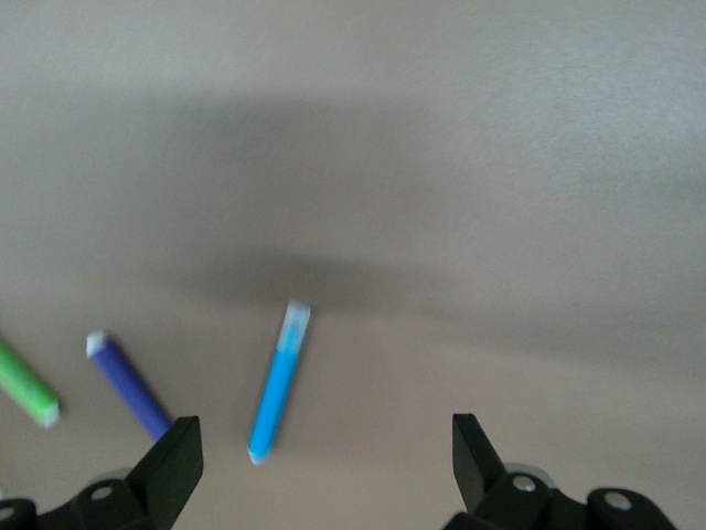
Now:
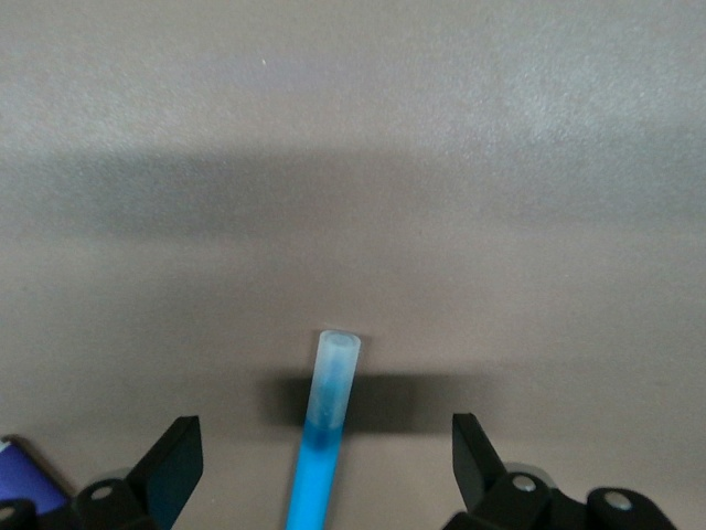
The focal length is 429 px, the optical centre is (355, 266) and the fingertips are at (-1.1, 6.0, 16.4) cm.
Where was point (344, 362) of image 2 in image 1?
[300, 322]
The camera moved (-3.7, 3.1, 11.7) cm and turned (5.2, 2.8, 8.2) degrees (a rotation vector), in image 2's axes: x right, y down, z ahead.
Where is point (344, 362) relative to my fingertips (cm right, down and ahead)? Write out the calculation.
Match in image 1: (300, 322)
Lens distortion: small
Without the rotation = (300, 322) rotated by (-5.2, -2.8, -8.2) degrees = (289, 372)
Disparity in x = 289 - 344 = -55 px
Pixels from centre = 289 - 355 = -66 px
Depth = (focal length · move right - pixels from centre · move ahead) / disparity = (429 · (-3.7) - (-66) · 11.7) / (-55) = (-1587.3 - (-772.2)) / (-55) = -815.1 / (-55) = 14.8 cm
Right of the camera = (x - centre x) · depth / focal length = (344 - 355) · 14.8 / 429 = -0.4 cm
Down from the camera = (y - centre y) · depth / focal length = (362 - 266) · 14.8 / 429 = 3.3 cm
Offset = (right, down, depth) - fingertips = (-0.4, 3.3, 14.8) - (-1.1, 6.0, 16.4) = (0.7, -2.7, -1.6) cm
Between the fingers? no
